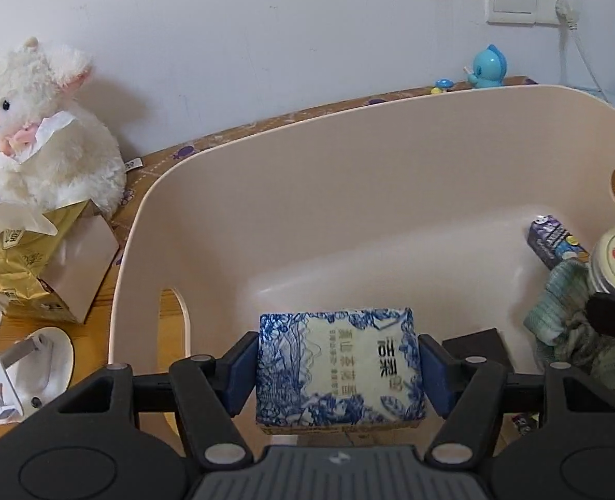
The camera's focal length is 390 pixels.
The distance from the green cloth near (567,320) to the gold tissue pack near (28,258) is 38.9 cm.
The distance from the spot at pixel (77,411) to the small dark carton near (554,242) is 28.9 cm.
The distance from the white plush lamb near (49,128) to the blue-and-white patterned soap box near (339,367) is 35.6 cm.
